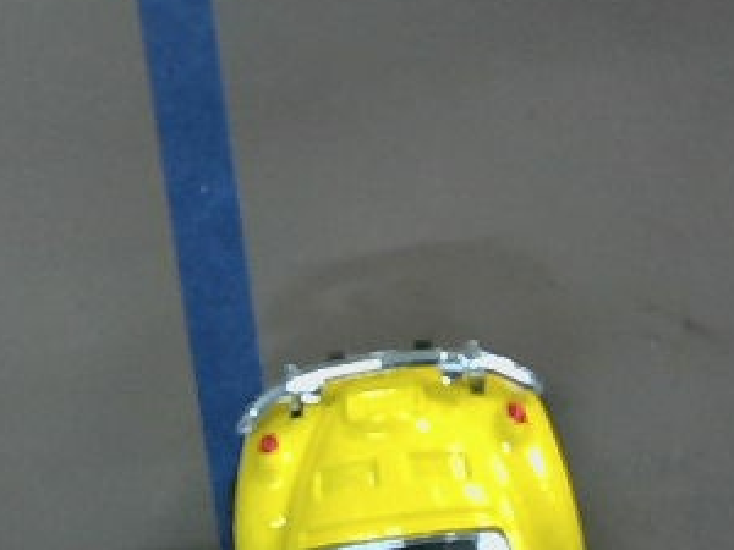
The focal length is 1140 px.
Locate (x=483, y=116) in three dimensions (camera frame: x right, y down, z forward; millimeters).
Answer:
(16, -22, 157)

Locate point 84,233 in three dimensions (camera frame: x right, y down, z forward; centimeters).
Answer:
(-4.1, -0.6, 16.2)

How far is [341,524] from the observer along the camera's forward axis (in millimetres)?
136

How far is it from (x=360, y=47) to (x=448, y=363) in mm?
45

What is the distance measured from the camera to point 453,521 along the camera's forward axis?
13.5cm

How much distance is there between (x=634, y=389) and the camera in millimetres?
164

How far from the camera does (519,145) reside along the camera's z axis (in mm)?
158

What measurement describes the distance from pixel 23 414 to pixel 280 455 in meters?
0.047

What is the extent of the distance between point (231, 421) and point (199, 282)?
0.85 inches

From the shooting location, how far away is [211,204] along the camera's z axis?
16.1 cm

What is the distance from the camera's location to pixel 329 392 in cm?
15.0

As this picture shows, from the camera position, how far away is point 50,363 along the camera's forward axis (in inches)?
6.56

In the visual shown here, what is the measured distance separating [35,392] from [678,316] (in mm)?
94

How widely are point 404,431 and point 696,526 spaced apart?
0.176 ft

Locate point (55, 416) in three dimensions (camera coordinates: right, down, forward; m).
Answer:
(-0.047, 0.021, 0.168)

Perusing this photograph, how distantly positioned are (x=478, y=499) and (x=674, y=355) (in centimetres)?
4.3

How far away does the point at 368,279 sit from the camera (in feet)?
0.532

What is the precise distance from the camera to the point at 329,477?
0.140 meters
